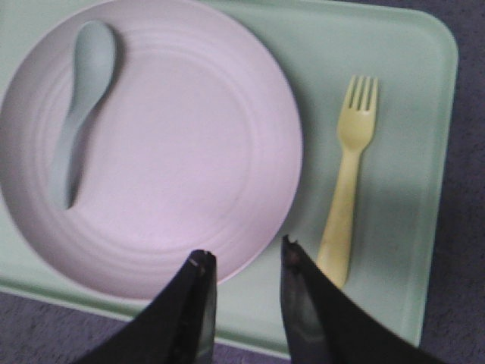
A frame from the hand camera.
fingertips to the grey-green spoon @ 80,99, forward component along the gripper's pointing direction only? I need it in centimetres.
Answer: 19.0 centimetres
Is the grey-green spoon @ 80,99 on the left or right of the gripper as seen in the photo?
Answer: left
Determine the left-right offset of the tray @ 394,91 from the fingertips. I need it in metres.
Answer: 0.109 metres right
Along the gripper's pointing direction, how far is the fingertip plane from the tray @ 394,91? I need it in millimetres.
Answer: 183 millimetres
